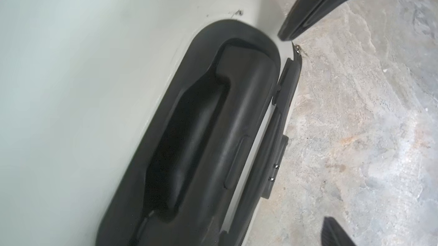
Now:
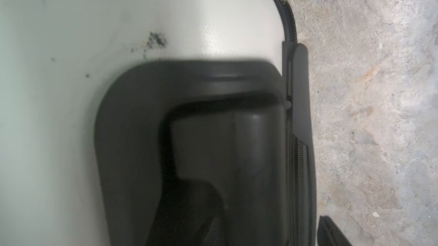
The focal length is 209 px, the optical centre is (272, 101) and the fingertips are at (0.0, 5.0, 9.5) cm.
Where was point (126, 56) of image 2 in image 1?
[225, 14]
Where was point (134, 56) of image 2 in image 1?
[228, 15]
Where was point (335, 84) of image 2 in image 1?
[322, 137]
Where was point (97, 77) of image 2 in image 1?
[210, 18]
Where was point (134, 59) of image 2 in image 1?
[227, 16]
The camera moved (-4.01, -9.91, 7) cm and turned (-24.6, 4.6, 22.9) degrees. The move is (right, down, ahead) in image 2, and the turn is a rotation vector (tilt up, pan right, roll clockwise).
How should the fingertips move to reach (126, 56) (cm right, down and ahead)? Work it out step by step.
Match in image 1: (225, 14)
Lens distortion: small, but non-square pixels can throw off triangulation
Depth by eye ~ 8.0 cm
Right of the camera = (x - centre x) * depth / focal length = (126 - 272) * 8.0 / 209 = -5.6 cm
Down from the camera = (y - centre y) * depth / focal length = (56 - 101) * 8.0 / 209 = -1.7 cm
From the fingertips = (right, down, depth) - fingertips = (-5.6, -1.7, 8.0) - (0.0, 5.0, 9.5) = (-5.6, -6.7, -1.5) cm
Between the fingers? no
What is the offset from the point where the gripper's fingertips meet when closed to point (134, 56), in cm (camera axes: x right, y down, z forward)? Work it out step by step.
Match in image 1: (228, 15)
Lens distortion: small, but non-square pixels can throw off triangulation
Depth by eye ~ 8.0 cm
Right of the camera = (x - centre x) * depth / focal length = (134 - 272) * 8.0 / 209 = -5.3 cm
Down from the camera = (y - centre y) * depth / focal length = (56 - 101) * 8.0 / 209 = -1.7 cm
From the fingertips = (right, down, depth) - fingertips = (-5.3, -1.7, 8.0) - (0.0, 5.0, 9.5) = (-5.3, -6.7, -1.5) cm
Between the fingers? no
